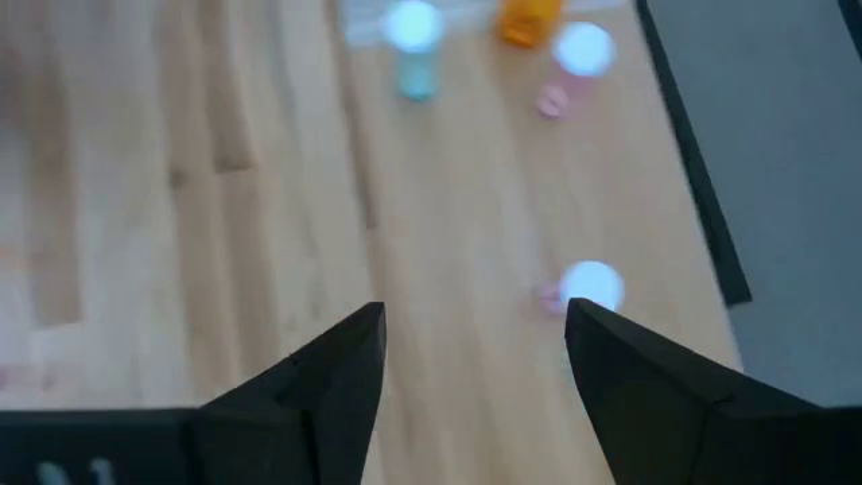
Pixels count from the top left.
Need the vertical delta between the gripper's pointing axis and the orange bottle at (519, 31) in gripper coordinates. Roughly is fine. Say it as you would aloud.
Up by nine centimetres.
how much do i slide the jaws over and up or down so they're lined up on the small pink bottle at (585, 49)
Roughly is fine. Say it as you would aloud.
Right by six centimetres, up by seven centimetres.
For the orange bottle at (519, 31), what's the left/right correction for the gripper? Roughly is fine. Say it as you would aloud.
Right by four centimetres.
